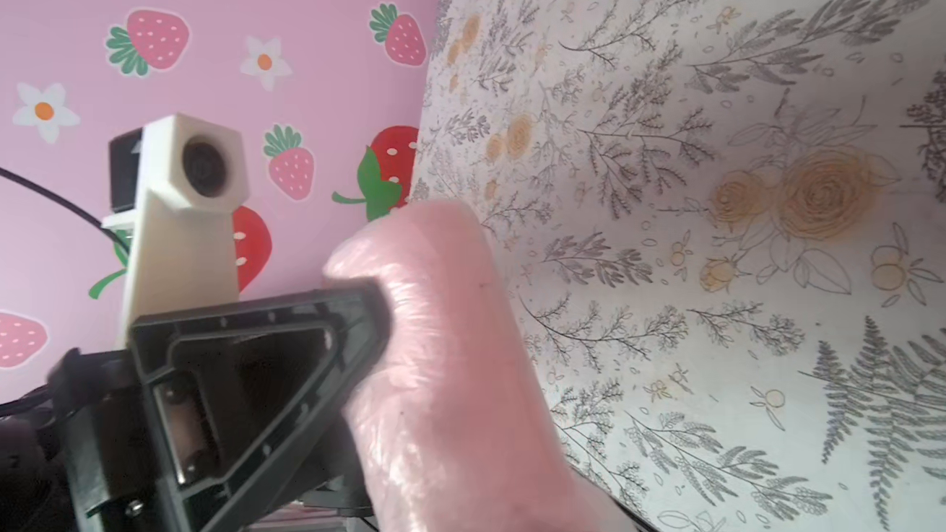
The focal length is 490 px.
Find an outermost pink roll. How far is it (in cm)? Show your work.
Position in the image: (482, 512)
Endpoints: (373, 503), (561, 455)
Size in the image = sqrt((561 - 373)**2 + (503 - 455)**2) = 194 px
True size ~ 4.4 cm
Distance from the camera = focal length * true size / size in the image = 490 * 4.4 / 194 = 11.1 cm
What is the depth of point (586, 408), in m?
0.341
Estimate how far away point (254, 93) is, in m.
0.640
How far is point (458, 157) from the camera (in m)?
0.548
